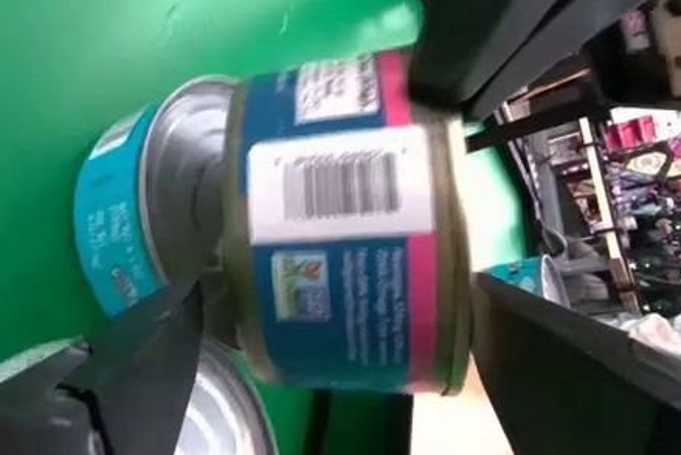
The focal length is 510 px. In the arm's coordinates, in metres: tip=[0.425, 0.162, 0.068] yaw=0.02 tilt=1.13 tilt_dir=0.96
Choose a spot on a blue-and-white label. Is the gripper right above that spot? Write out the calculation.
Blue-and-white label: pixel (110, 236)
Where the gripper would land: (143, 339)
Gap right in the picture ≈ -0.027 m
Gap up in the picture ≈ 0.018 m
Picture right, in the arm's axes = (cos(yaw), sin(yaw)) = (cos(0.02), sin(0.02)) = (1.000, 0.020)
Picture up, in the arm's axes = (-sin(yaw), cos(yaw)) = (-0.020, 1.000)
Move = gap right · picture right + gap up · picture up = -0.027 · (1.000, 0.020) + 0.018 · (-0.020, 1.000) = (-0.027, 0.017) m
Target = tip + move = (0.425, 0.162) + (-0.027, 0.017) = (0.398, 0.179) m
Length of the move = √((-0.027)² + 0.017²) = 0.032 m
Lined up (within 0.02 m)? 0.032 ≥ 0.02, so no
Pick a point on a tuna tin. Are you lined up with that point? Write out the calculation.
Tuna tin: pixel (348, 249)
Where the gripper would land: (143, 339)
Gap right in the picture ≈ -0.018 m (as if seen from straight overhead; perspective puts the point's pixel right of the landing spot)
Gap up in the picture ≈ 0.002 m
Picture right, in the arm's axes = (cos(yaw), sin(yaw)) = (cos(0.02), sin(0.02)) = (1.000, 0.020)
Picture up, in the arm's axes = (-sin(yaw), cos(yaw)) = (-0.020, 1.000)
Move = gap right · picture right + gap up · picture up = -0.018 · (1.000, 0.020) + 0.002 · (-0.020, 1.000) = (-0.018, 0.002) m
Target = tip + move = (0.425, 0.162) + (-0.018, 0.002) = (0.407, 0.164) m
Length of the move = √((-0.018)² + 0.002²) = 0.018 m
Lined up (within 0.02 m)? 0.018 < 0.02, so yes
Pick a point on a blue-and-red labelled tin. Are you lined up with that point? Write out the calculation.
Blue-and-red labelled tin: pixel (534, 272)
Where the gripper would land: (143, 339)
Gap right in the picture ≈ 0.207 m
Gap up in the picture ≈ 0.064 m
Picture right, in the arm's axes = (cos(yaw), sin(yaw)) = (cos(0.02), sin(0.02)) = (1.000, 0.020)
Picture up, in the arm's axes = (-sin(yaw), cos(yaw)) = (-0.020, 1.000)
Move = gap right · picture right + gap up · picture up = 0.207 · (1.000, 0.020) + 0.064 · (-0.020, 1.000) = (0.206, 0.068) m
Target = tip + move = (0.425, 0.162) + (0.206, 0.068) = (0.631, 0.230) m
Length of the move = √(0.206² + 0.068²) = 0.217 m
Lined up (within 0.02 m)? 0.217 ≥ 0.02, so no
